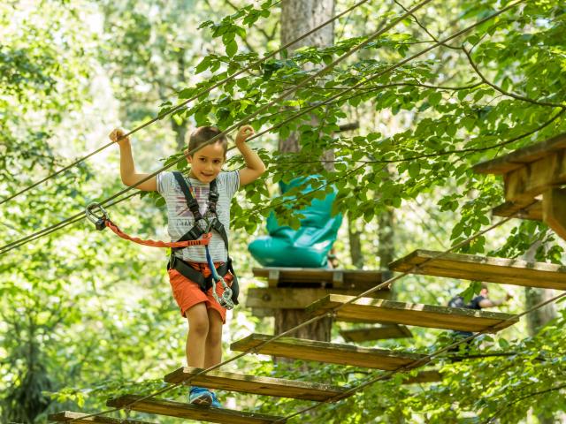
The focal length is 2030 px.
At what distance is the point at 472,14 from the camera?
11.2m

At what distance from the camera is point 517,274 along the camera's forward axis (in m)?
8.85

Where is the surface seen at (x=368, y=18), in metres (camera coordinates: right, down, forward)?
(1.33, -3.03, 31.78)

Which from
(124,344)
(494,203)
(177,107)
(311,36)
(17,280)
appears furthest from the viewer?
(124,344)

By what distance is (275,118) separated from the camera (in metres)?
12.5

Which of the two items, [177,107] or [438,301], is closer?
[177,107]

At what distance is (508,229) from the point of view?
35.4m

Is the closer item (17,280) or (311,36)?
(311,36)

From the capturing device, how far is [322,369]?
53.8ft

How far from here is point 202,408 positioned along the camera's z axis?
31.8 ft

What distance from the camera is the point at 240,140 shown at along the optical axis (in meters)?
10.1

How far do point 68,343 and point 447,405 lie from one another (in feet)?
54.3

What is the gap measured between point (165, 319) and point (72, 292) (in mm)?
1775

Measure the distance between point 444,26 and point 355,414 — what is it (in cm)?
1813

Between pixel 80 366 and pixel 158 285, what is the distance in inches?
259

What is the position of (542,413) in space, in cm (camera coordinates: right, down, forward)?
(197, 153, 1541)

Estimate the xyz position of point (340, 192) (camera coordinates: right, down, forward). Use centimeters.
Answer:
(37, -13, 1331)

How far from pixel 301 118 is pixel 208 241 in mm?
3610

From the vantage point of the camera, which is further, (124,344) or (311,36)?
(124,344)

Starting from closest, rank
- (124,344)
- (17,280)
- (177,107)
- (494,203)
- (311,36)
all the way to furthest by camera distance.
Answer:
(177,107) → (494,203) → (311,36) → (17,280) → (124,344)

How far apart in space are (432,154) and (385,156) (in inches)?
19.4

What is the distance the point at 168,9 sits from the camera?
37.8 metres

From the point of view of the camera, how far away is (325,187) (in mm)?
13125
